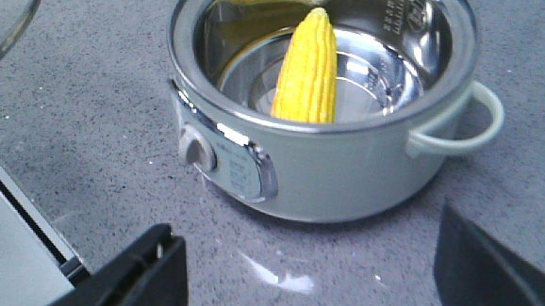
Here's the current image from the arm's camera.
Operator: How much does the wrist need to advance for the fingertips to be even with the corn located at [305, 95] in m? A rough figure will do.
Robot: 0.25
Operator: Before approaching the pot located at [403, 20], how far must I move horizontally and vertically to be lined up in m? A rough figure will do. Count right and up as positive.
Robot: (0.09, 0.01)
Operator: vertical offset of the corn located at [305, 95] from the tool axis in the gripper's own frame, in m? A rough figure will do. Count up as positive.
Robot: -0.03
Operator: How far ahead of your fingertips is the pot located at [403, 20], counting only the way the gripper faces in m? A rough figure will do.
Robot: 0.34
